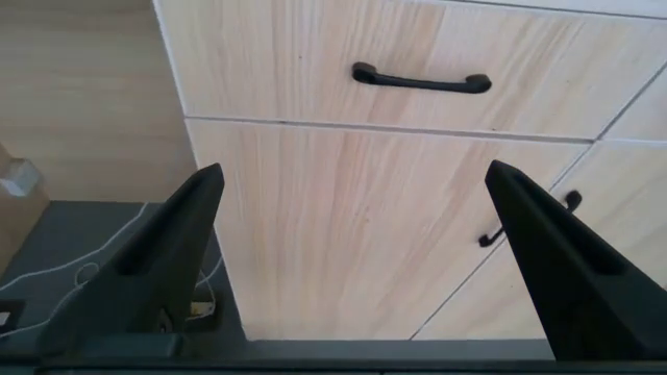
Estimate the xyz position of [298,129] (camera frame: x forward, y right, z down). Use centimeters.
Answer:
(34.8, -3.4, -6.1)

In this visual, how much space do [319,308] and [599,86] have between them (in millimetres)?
643

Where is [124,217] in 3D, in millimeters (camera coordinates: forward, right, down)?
(1132, -691, 90)

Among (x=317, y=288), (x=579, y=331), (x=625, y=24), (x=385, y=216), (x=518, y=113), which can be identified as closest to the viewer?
(x=579, y=331)

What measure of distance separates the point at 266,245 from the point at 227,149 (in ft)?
0.699

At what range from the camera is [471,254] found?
23.24 inches

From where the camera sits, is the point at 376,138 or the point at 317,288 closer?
the point at 376,138

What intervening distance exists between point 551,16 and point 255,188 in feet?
1.108

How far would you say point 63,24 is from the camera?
727 millimetres

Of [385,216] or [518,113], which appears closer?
[518,113]

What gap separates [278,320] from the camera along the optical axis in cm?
82.6

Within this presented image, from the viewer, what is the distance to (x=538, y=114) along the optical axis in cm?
35.4

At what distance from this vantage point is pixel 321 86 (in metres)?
0.309

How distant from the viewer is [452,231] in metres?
0.526

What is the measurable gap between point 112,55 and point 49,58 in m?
0.147

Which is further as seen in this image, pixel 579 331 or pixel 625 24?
pixel 625 24

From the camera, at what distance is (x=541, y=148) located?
1.297ft

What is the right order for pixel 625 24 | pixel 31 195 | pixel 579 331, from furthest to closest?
pixel 31 195
pixel 625 24
pixel 579 331

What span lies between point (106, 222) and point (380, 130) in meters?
1.113

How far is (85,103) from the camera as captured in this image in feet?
2.901

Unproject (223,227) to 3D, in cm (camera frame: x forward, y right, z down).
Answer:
(49.1, -15.6, 5.4)

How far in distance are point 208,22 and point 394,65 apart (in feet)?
0.504

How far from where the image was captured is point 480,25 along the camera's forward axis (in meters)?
0.275
